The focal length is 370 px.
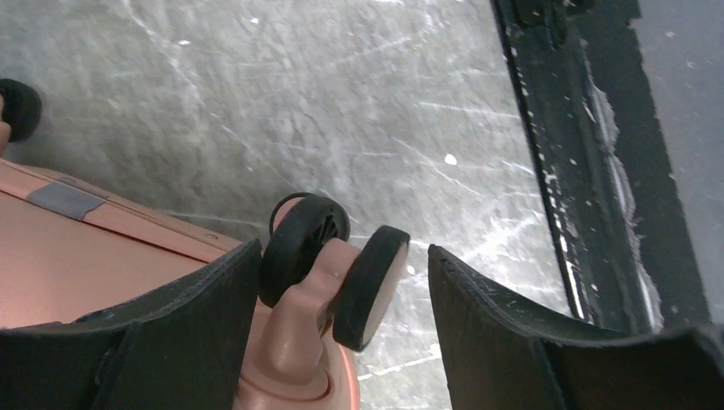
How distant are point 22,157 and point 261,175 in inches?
8.57

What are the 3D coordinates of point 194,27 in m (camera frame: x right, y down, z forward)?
(-0.151, -0.163, 0.332)

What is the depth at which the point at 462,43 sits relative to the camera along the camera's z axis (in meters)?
0.335

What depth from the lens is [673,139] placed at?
1.105 ft

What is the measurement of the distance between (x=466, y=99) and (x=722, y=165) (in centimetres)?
24.6

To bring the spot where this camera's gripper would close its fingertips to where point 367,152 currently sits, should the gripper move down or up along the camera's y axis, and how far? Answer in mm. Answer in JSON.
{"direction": "up", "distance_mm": 67}

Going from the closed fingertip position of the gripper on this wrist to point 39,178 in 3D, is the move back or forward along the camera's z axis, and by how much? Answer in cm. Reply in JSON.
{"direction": "forward", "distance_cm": 5.4}

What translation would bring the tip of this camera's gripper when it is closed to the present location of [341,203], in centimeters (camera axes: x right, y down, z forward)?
(-1.1, -2.1, 18.6)

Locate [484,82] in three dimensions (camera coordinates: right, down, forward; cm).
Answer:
(11.3, -11.4, 33.6)

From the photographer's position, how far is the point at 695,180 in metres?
0.338

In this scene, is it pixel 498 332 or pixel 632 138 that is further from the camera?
pixel 632 138

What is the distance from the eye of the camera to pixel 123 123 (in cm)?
33.2

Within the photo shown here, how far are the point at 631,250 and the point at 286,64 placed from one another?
36.0 cm

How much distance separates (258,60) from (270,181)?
11.0 cm

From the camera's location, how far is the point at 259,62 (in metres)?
0.333

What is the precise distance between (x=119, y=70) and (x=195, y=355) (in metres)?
0.343

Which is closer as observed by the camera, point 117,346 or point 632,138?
point 117,346

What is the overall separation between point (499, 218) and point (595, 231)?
0.296 ft

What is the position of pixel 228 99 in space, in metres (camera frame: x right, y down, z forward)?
(-0.120, -0.098, 0.333)

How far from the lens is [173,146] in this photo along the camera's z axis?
0.333 metres

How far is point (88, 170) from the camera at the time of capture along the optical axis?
33.2cm

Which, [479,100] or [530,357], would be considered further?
[479,100]

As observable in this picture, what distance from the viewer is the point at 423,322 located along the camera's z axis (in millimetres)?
338

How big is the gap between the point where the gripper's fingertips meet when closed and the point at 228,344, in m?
0.058

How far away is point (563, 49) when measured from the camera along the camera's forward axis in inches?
13.17
